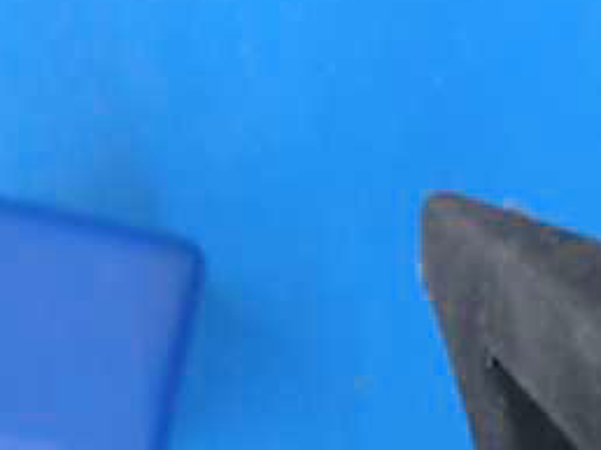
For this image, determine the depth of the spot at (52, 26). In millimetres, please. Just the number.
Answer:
266
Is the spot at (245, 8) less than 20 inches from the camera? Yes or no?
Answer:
yes
